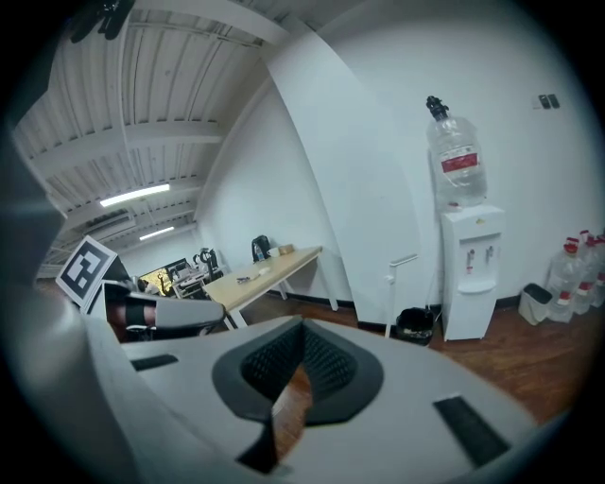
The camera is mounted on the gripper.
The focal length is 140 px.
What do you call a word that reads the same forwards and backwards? A palindrome
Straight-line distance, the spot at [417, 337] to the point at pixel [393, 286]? ~54.0cm.
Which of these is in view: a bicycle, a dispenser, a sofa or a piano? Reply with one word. Dispenser
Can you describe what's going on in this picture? A wide fisheye view from a gripper shows a white-walled room with a water dispenser, a light wooden table, large clear bottles and a dark wood floor.
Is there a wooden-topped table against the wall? Yes, there is.
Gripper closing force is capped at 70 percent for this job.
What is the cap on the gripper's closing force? 70 percent
